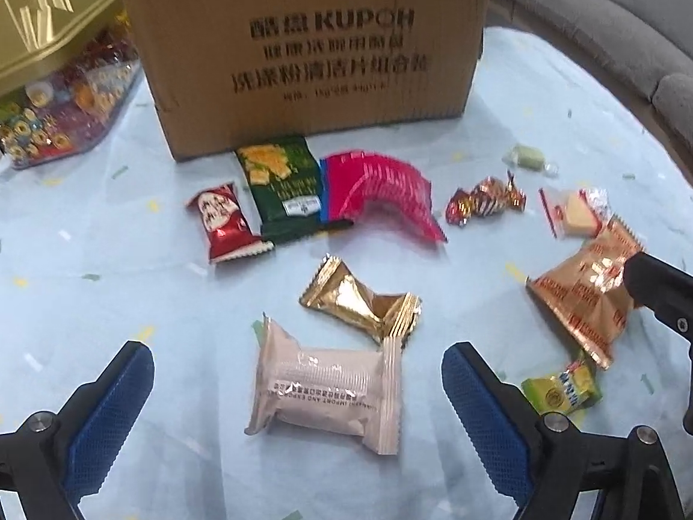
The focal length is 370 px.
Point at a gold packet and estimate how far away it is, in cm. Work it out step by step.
Location: (333, 293)
Edges: (313, 278), (414, 327)
Apparent span = √((414 − 313)² + (327 − 278)²) = 112 px
Physical span ≈ 5.5 cm
Distance = focal length × physical span ÷ apparent span = 370 × 5.5 ÷ 112 = 18.2 cm
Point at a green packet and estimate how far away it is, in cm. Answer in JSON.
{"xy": [571, 390], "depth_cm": 12.7}
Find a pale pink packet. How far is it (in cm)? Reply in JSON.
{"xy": [337, 390], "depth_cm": 13.2}
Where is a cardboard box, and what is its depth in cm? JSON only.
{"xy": [296, 26], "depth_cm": 19.2}
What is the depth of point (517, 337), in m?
0.16
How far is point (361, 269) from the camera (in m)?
0.19
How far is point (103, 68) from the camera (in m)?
0.28
